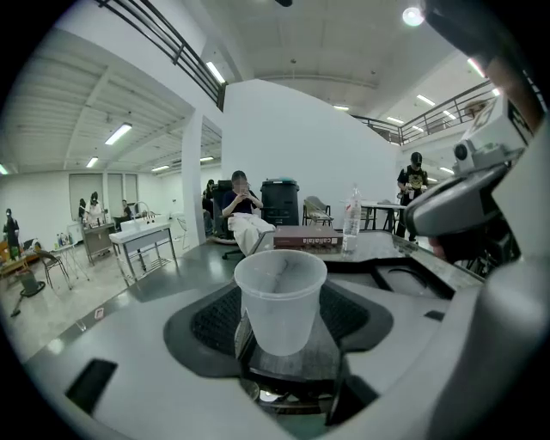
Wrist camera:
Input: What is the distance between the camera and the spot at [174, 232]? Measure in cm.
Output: Close to 360.5 cm.
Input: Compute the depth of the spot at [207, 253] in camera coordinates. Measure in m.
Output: Around 1.729 m.
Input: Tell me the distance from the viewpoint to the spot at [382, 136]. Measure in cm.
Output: I'd estimate 359.0 cm.
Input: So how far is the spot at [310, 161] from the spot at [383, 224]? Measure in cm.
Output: Roughly 225.5 cm.
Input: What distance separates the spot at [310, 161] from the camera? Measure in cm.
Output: Around 248.7 cm.
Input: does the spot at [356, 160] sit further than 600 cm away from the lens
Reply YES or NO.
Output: NO
